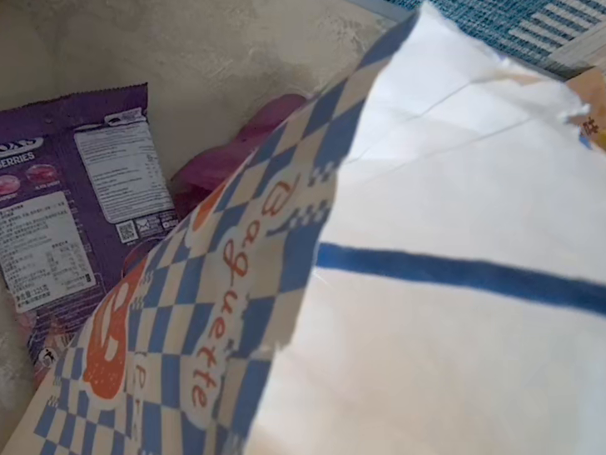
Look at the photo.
Estimate the camera's range to point (101, 222).
~334 mm

quick check: point (67, 407) or point (166, 5) closer to cam?
Point (67, 407)

Point (292, 20) is less than 1000 mm from camera, true?
Yes

is point (198, 337) more distant from the lens than point (78, 102)
No

Let me know the depth of point (196, 253).
~128 mm

